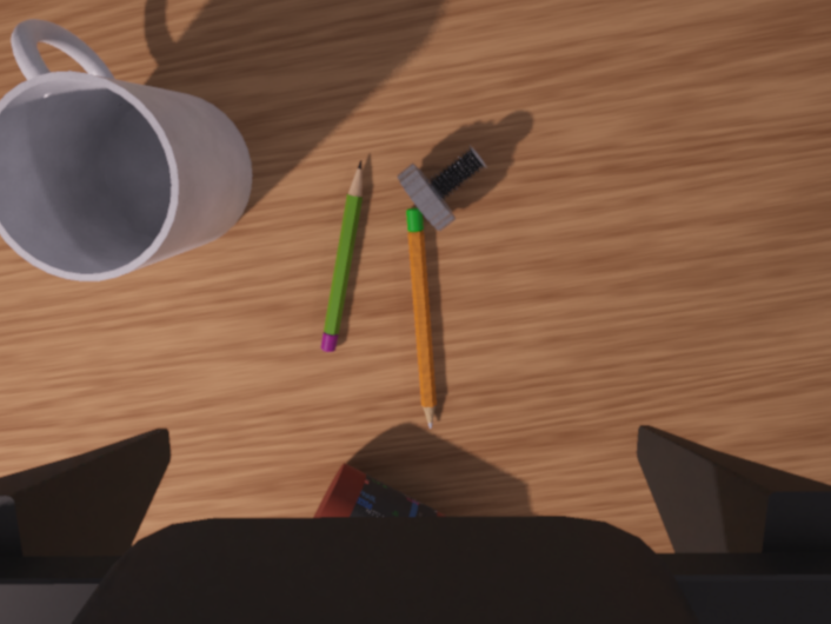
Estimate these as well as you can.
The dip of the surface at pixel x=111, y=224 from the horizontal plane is 90 degrees.
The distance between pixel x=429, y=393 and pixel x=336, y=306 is 0.08 m.
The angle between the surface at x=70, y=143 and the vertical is 0 degrees.
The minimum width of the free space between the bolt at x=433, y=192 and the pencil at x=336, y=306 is 0.02 m.
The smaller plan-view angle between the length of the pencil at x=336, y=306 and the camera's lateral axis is 79 degrees.
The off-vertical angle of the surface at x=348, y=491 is 34 degrees.
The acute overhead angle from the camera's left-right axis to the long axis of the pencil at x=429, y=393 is 86 degrees.
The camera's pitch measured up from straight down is 13 degrees.
